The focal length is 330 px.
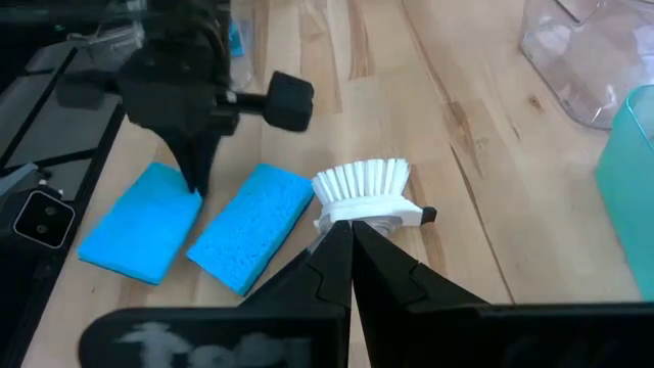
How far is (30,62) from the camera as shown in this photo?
2.605m

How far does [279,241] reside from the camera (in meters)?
0.262

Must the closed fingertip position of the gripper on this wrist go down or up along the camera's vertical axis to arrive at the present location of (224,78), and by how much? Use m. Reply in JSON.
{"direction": "up", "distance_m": 0.090}

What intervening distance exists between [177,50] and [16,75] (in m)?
3.300

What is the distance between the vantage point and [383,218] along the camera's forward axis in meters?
0.231

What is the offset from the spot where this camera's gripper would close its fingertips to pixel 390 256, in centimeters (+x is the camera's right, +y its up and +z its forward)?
(0.5, 0.1, -3.1)

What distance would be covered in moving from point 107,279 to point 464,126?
0.342 meters

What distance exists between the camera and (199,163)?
0.285 meters

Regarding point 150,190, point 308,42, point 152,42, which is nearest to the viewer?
point 152,42

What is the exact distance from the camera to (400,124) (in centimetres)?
31.7

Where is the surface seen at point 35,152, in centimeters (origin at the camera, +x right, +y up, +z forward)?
(-165.9, 16.4, 187.8)

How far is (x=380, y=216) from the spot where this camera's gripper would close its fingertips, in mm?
124

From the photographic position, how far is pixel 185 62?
0.206 metres

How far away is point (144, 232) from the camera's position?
10.80 inches

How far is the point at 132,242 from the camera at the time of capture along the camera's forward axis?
26.7cm

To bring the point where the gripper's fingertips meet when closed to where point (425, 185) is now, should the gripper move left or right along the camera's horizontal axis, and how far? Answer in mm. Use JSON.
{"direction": "right", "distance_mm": 72}

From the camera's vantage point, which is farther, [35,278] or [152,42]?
[35,278]

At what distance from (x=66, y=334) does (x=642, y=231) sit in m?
0.410

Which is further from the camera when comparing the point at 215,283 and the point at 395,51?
the point at 395,51

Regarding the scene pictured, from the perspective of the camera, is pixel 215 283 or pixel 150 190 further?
pixel 150 190

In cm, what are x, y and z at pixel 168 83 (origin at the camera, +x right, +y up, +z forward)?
(-9.0, 5.7, 19.0)

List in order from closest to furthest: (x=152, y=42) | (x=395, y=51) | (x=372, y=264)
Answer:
1. (x=372, y=264)
2. (x=152, y=42)
3. (x=395, y=51)

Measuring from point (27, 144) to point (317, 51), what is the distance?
7.645ft

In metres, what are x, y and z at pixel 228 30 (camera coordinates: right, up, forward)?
(-0.071, 0.112, 0.244)

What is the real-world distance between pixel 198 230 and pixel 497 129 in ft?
0.913

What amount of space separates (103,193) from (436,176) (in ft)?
1.094

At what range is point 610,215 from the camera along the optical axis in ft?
0.748
